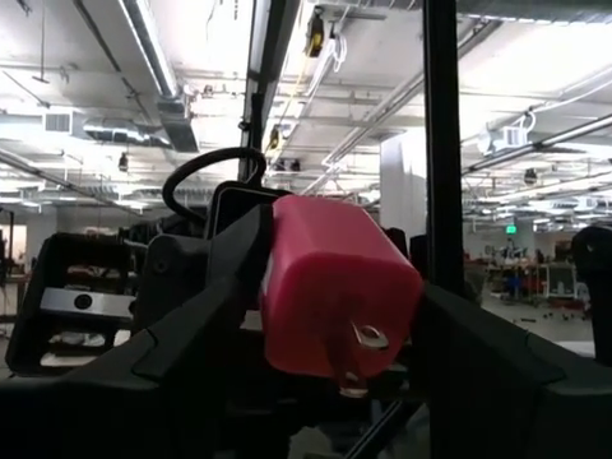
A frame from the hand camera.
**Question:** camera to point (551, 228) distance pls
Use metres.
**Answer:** Somewhere near 5.32m.

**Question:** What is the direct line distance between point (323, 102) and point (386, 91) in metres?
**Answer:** About 0.63m, straight-line.

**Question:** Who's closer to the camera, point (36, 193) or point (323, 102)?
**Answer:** That would be point (323, 102).

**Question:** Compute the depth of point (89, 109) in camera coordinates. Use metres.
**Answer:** Close to 4.29m.

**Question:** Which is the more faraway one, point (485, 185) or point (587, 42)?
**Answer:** It's point (485, 185).

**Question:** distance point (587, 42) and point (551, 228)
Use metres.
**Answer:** Estimated: 2.59m.

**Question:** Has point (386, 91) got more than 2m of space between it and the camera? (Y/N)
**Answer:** Y

